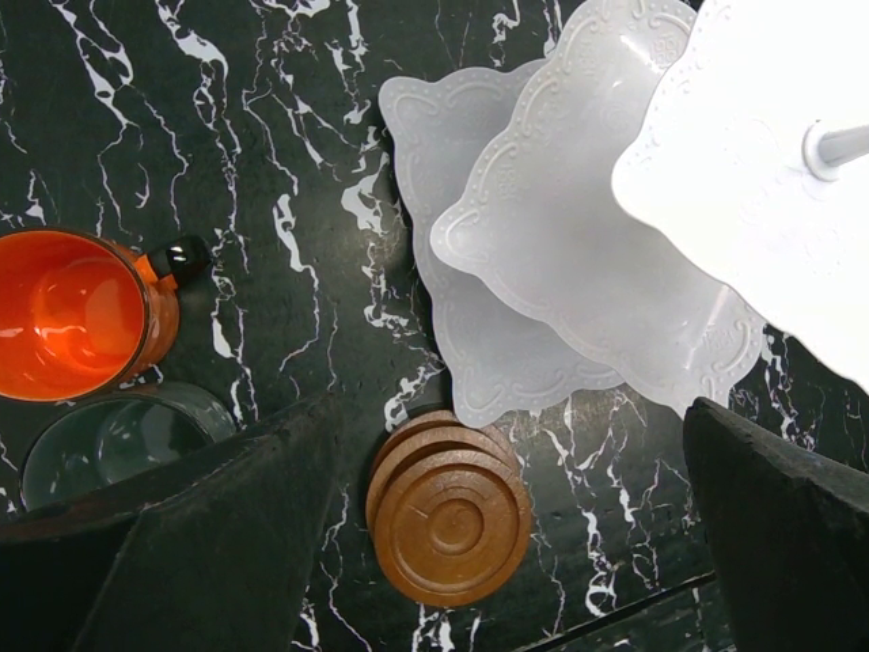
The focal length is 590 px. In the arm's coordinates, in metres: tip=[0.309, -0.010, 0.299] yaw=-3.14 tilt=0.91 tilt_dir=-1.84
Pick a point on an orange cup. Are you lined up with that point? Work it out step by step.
Orange cup: pixel (64, 299)
Going straight down, the gripper lands at: (385, 351)
Error right in the image ~ -0.191 m
Error up in the image ~ 0.033 m
Image right, in the arm's axes = (cos(yaw), sin(yaw)) = (cos(-3.14), sin(-3.14)) = (-1.000, -0.002)
Image up, in the arm's axes = (-sin(yaw), cos(yaw)) = (0.002, -1.000)
Move = error right * image right + error up * image up = -0.191 * (-1.000, -0.002) + 0.033 * (0.002, -1.000) = (0.191, -0.033) m
New position = tip + move = (0.309, -0.010) + (0.191, -0.033) = (0.500, -0.043) m
Distance to move = sqrt(0.191**2 + (-0.033)**2) = 0.194 m
Lined up (within 0.02 m)? 0.194 >= 0.02, so no
